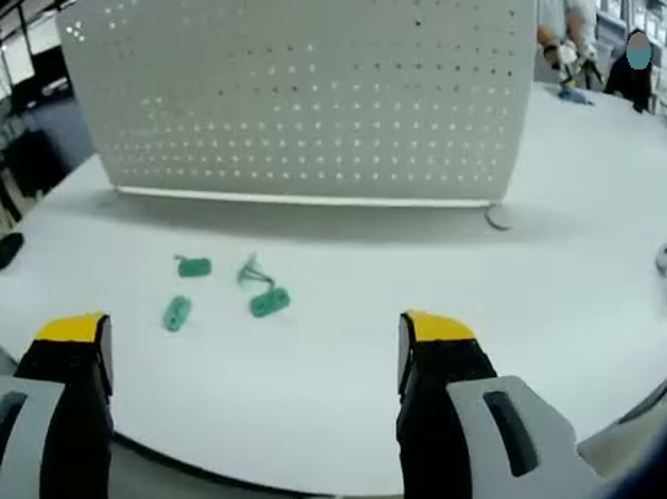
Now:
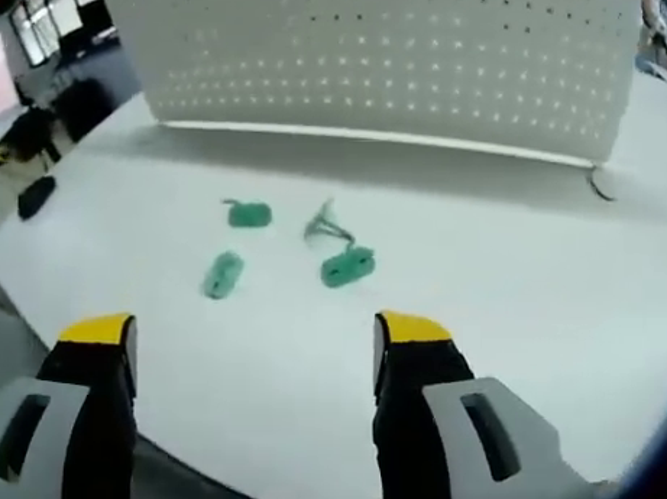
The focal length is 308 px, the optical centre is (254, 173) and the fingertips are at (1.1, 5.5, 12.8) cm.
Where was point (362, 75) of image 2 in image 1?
[296, 137]
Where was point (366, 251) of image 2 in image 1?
[283, 290]
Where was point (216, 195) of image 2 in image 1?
[168, 252]
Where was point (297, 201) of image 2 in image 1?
[230, 254]
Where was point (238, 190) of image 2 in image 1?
[184, 246]
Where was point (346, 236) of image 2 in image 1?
[268, 280]
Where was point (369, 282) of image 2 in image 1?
[287, 313]
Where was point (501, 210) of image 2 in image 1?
[402, 249]
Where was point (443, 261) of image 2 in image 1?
[347, 294]
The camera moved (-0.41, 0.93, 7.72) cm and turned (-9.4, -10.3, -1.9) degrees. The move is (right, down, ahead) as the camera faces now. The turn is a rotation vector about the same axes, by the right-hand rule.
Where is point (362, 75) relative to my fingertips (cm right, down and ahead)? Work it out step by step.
Same point in image 1: (296, 137)
Lens distortion: too large to triangulate
Estimated depth ≈ 31.3 cm
Right of the camera ≈ 11.9 cm
Down from the camera ≈ -10.9 cm
From the fingertips = (right, down, depth) - fingertips = (11.9, -10.9, 31.3) - (1.1, 5.5, 12.8) = (10.8, -16.4, 18.5) cm
Between the fingers? no
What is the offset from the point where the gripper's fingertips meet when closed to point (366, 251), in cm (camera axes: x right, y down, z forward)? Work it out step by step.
Same point in image 1: (283, 290)
Lens distortion: too large to triangulate
Estimated depth ≈ 23.6 cm
Right of the camera ≈ 9.2 cm
Down from the camera ≈ 6.4 cm
From the fingertips = (right, down, depth) - fingertips = (9.2, 6.4, 23.6) - (1.1, 5.5, 12.8) = (8.1, 0.9, 10.8) cm
Between the fingers? no
